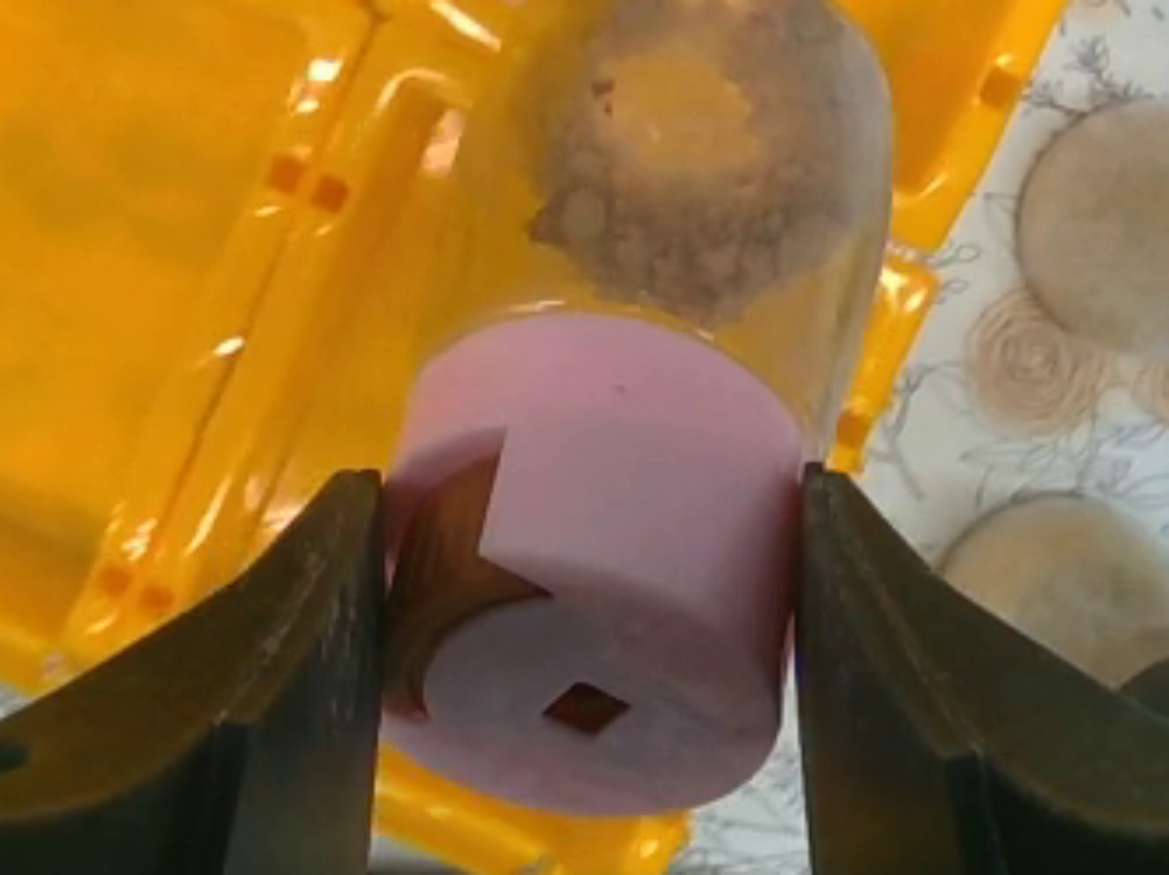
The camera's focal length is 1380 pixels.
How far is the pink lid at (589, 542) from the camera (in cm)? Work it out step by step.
Real span: about 5.2 cm
Opposite edges: (566, 809), (609, 321)
Span in pixels = sqrt((609 - 566)^2 + (809 - 321)^2) = 490 px
Distance from the camera = focal length * real span / span in pixels = 1380 * 5.2 / 490 = 14.6 cm
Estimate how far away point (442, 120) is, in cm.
27.2
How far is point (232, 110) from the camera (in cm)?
33.0
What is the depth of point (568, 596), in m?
0.13
